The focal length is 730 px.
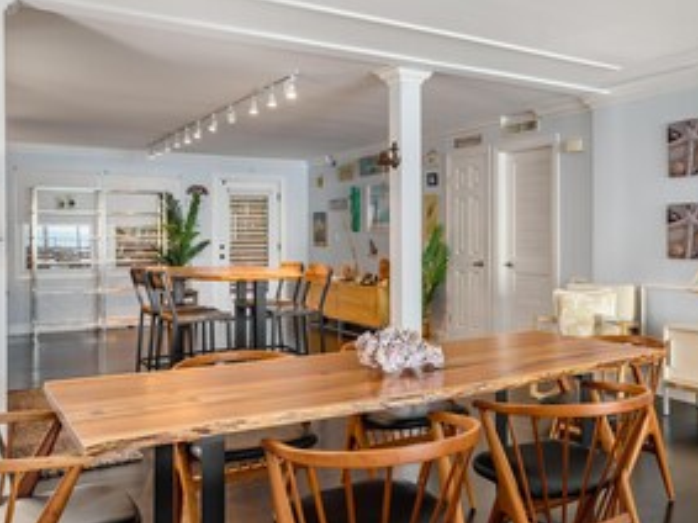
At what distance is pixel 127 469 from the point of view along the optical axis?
3940mm

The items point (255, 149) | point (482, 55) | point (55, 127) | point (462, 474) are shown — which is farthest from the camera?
point (255, 149)

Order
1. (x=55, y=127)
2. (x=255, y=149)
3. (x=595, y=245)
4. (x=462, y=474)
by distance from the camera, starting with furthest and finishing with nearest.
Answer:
1. (x=255, y=149)
2. (x=55, y=127)
3. (x=595, y=245)
4. (x=462, y=474)

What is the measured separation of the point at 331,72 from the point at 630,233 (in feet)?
8.27

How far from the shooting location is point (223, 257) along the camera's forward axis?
34.6 feet

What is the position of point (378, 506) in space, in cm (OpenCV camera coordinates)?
(10, 71, 214)

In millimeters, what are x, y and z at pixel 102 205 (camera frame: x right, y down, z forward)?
(-3089, -732, 10024)

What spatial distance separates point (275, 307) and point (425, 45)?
285cm

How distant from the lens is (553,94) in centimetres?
567

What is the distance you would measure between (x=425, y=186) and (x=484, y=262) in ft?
4.73

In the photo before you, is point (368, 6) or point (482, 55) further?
point (482, 55)

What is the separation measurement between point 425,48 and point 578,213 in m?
2.28

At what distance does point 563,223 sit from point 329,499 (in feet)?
14.5

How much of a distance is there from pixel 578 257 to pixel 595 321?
111 centimetres

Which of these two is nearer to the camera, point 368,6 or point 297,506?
point 297,506

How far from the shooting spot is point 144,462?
4.06m

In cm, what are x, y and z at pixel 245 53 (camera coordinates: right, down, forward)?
(-60, -128, 460)

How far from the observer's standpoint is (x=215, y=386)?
2489 mm

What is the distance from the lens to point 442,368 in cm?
269

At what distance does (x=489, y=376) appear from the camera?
8.18 ft

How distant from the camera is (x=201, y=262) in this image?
1059 cm

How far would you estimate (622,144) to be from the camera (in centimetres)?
539

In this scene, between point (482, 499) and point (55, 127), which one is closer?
point (482, 499)
